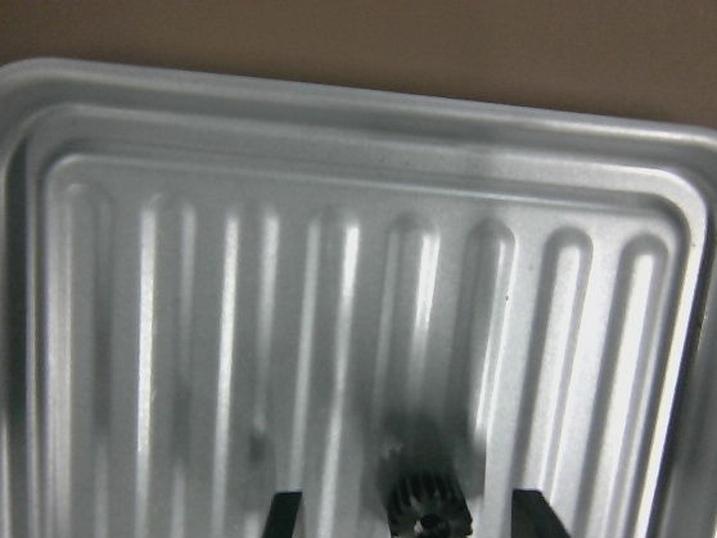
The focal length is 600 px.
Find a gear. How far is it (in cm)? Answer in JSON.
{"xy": [429, 516], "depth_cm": 15.5}
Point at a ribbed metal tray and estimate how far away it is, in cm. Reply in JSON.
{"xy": [229, 285], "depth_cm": 15.1}
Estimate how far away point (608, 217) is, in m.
0.15
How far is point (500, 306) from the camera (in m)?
0.16
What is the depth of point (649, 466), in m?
0.17
